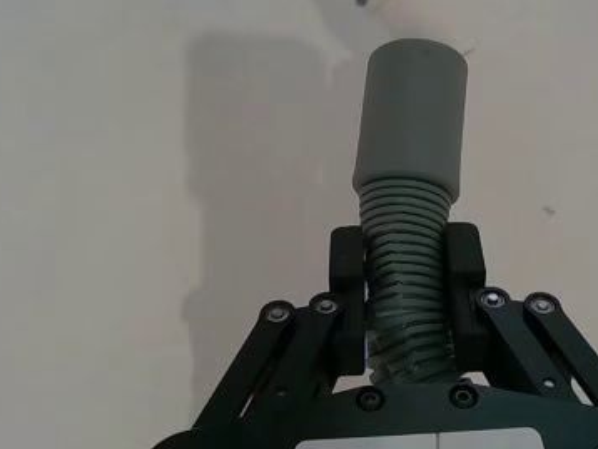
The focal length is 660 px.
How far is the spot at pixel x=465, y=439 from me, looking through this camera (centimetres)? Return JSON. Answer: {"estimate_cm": 10.4}
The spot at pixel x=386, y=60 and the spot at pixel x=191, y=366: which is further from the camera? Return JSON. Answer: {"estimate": "spot at pixel x=191, y=366"}
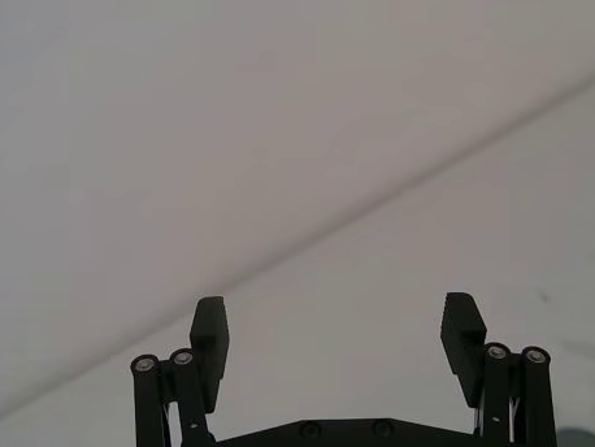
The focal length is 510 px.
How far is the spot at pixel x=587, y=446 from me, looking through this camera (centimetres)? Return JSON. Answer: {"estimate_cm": 21.2}
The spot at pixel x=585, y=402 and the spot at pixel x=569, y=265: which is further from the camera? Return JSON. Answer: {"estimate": "spot at pixel x=569, y=265"}
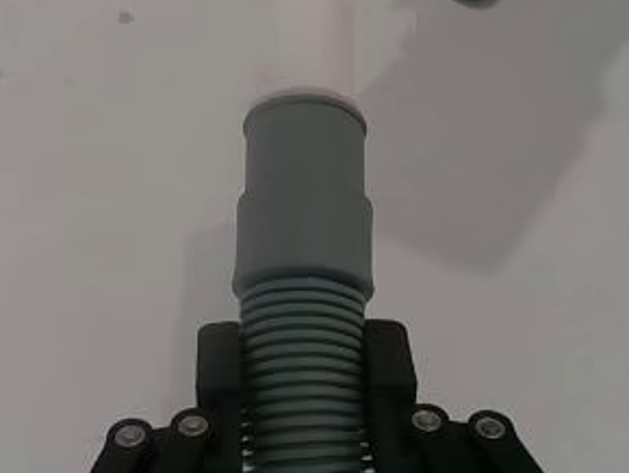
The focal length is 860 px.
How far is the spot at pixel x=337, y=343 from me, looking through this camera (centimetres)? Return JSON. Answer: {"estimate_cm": 15.4}
